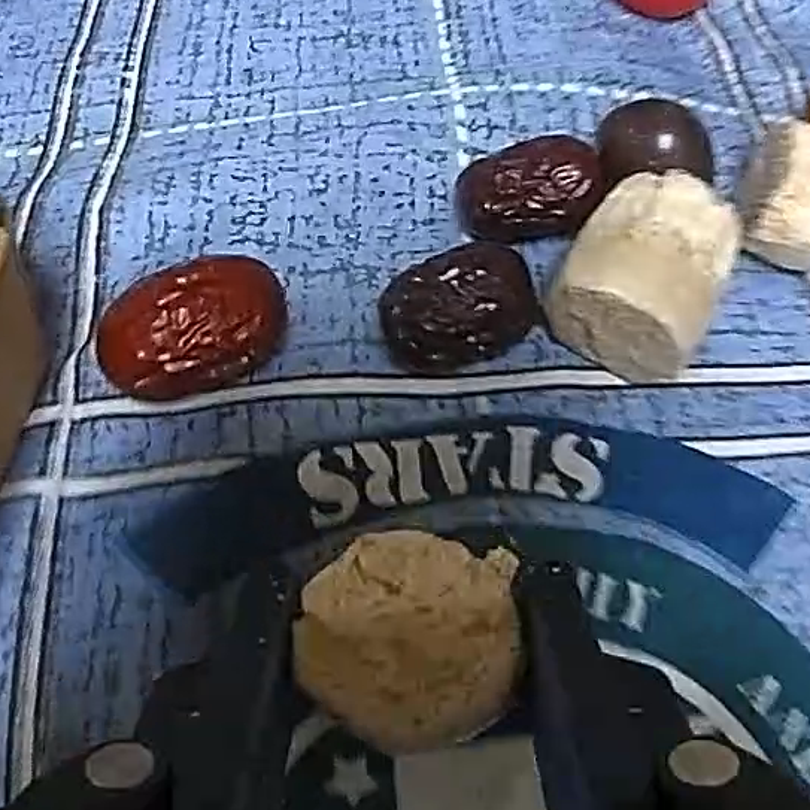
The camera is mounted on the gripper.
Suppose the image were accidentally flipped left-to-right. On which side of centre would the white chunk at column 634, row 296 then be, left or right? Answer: left
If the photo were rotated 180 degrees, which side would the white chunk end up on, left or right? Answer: left
